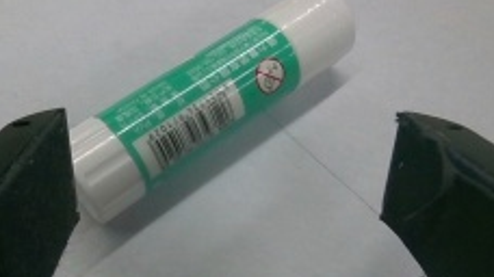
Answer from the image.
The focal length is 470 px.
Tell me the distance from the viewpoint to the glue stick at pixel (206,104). 12.5 cm
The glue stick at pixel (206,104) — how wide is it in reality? 2.3 cm
